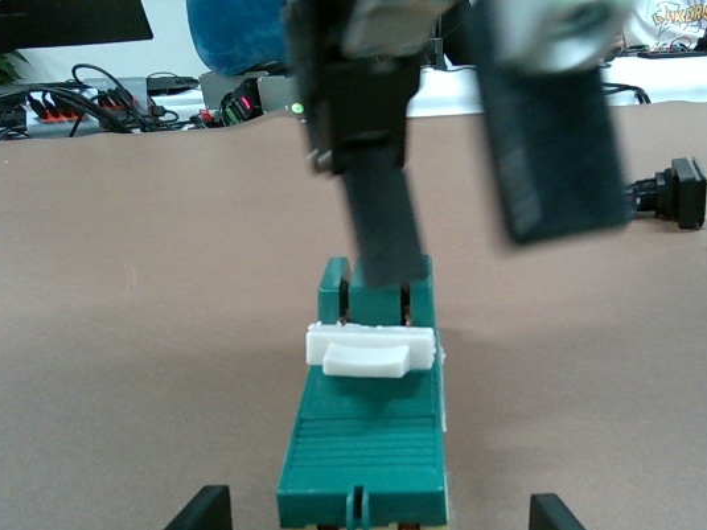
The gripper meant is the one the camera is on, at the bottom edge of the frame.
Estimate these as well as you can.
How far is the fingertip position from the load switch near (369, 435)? It measures 3.9cm.
